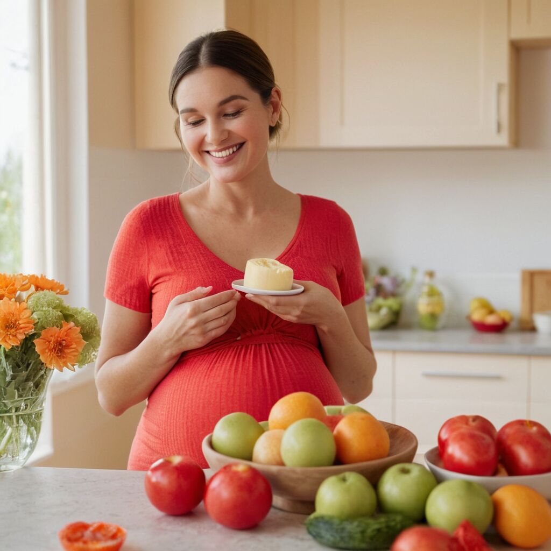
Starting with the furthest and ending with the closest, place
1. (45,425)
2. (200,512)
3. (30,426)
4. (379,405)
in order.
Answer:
1. (379,405)
2. (45,425)
3. (30,426)
4. (200,512)

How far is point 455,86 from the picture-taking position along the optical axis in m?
3.03

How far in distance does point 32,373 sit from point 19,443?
121 mm

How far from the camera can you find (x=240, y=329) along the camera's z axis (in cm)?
146

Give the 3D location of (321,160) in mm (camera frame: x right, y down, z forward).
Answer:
(211, -526, 3514)

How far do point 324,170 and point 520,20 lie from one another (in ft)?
3.39

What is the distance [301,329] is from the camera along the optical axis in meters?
1.50

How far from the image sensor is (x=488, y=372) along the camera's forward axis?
289 centimetres

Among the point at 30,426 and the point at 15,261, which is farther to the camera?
the point at 15,261

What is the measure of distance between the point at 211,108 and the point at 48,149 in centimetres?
137

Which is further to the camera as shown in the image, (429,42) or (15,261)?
(429,42)

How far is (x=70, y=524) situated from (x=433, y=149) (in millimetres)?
2778

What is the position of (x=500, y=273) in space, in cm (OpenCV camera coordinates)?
(99, -1, 338)

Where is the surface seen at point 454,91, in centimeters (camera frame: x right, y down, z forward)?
(71, -73, 304)

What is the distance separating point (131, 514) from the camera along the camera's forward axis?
1.02 metres

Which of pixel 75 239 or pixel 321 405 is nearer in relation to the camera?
pixel 321 405

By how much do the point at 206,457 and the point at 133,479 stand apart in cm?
21

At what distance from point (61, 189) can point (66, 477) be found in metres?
1.66

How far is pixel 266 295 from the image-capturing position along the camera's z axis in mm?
1275

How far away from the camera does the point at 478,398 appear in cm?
290

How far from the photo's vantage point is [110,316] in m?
1.50

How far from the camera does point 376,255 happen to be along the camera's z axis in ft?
11.4

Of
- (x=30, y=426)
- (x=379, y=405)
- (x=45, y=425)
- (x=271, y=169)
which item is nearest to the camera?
(x=30, y=426)
